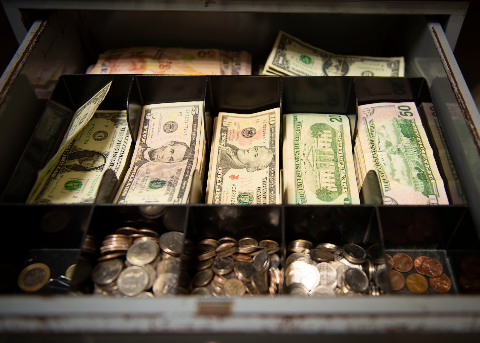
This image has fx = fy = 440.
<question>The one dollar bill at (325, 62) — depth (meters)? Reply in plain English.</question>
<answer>The camera sees the one dollar bill at (325, 62) at a depth of 0.492 m.</answer>
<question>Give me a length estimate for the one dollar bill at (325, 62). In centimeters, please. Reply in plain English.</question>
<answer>From one end to the other, the one dollar bill at (325, 62) is roughly 14.8 cm.</answer>
